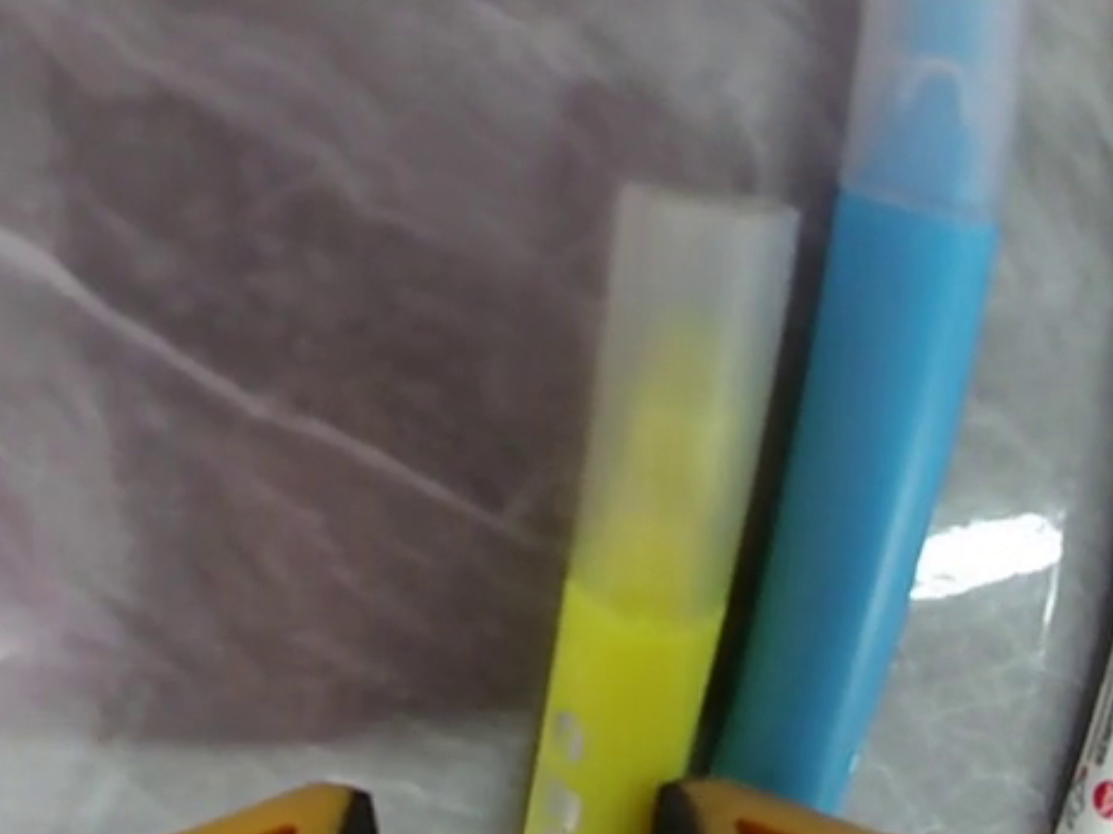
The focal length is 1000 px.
With the camera looking straight north, which compass direction, west or east, leads from the yellow pen near <608, 723> toward the blue pen near <859, 532>?
East.
In image terms, which way, left or right, should the gripper shift to go from the frosted cap near <689, 341> over to the blue pen near <859, 532>?
Right.
If y increases upward from the bottom of the image, is the y of the blue pen near <859, 532> minus the y of the frosted cap near <689, 341> negative or positive?
Negative.
After a quarter turn clockwise of the image, which of the yellow pen near <608, 723> or the blue pen near <859, 532> lies closer to the left edge?
The yellow pen.
Reading the photo as a north-up map, which of the yellow pen near <608, 723> or the frosted cap near <689, 341> would you reach first when walking in from its northern edge?
The frosted cap.
